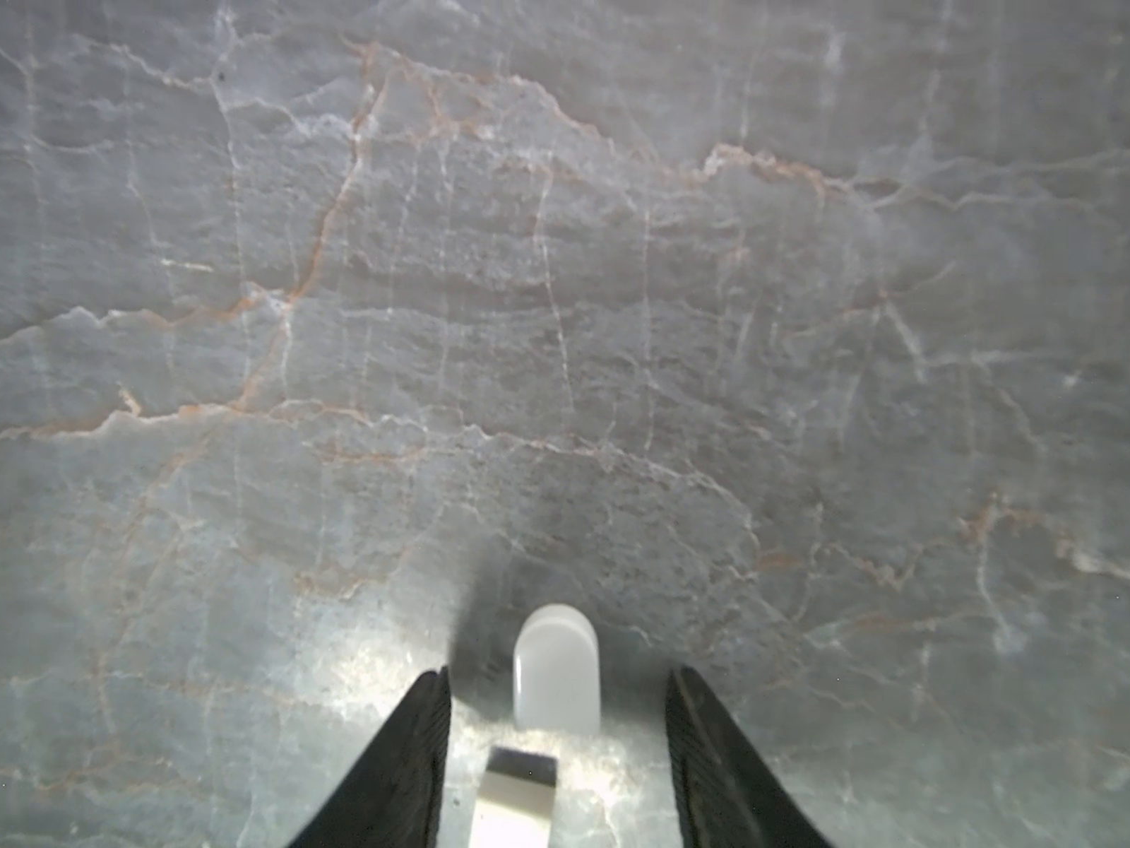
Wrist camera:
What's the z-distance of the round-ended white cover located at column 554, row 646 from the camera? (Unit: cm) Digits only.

9.2

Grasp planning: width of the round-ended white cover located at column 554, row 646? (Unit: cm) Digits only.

1.7

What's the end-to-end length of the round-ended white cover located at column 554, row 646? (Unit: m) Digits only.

0.024

